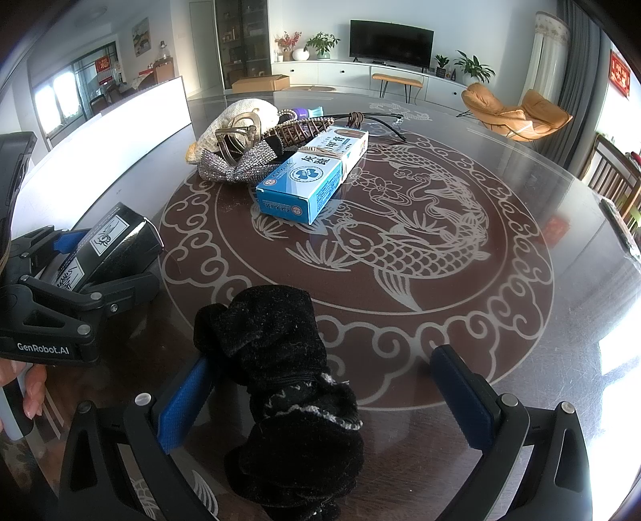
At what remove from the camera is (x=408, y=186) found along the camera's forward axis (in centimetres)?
19.5

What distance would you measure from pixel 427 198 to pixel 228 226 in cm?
15.8

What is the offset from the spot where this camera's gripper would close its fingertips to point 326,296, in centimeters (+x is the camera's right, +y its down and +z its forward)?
(0.0, -2.5, 0.3)

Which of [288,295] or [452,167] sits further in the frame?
[452,167]

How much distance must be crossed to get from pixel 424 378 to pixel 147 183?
0.32 meters

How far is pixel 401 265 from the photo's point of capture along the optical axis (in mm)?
144

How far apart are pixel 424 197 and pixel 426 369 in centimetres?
14.0

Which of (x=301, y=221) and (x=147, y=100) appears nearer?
(x=301, y=221)

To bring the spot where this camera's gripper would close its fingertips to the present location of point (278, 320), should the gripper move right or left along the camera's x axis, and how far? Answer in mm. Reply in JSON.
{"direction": "left", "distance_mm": 18}

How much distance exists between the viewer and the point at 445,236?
0.16m

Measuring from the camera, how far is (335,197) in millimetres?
182

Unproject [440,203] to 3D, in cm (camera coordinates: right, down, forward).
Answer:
(9.6, -6.0, 18.3)

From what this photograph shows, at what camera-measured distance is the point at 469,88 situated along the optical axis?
1331 millimetres

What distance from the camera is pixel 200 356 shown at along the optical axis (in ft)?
0.31

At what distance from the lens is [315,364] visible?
8.5cm

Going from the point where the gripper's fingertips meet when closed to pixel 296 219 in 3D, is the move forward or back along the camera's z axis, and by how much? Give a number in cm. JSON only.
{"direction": "forward", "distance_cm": 3.2}

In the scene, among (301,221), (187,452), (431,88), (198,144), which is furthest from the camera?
(431,88)

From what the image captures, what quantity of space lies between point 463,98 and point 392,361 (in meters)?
2.13

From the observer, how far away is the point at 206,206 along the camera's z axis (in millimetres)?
180

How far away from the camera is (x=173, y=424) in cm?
6.0

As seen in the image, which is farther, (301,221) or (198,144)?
(198,144)

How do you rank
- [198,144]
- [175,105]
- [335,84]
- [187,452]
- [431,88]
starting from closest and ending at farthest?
1. [187,452]
2. [198,144]
3. [175,105]
4. [431,88]
5. [335,84]

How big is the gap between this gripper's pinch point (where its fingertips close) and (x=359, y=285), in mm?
37

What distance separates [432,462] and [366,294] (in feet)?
0.31

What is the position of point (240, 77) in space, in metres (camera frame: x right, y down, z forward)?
(-1.122, -2.635, 2.354)

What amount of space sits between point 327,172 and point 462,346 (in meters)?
0.14

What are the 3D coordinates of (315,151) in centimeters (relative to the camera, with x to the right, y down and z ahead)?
(-0.7, -10.0, 18.1)
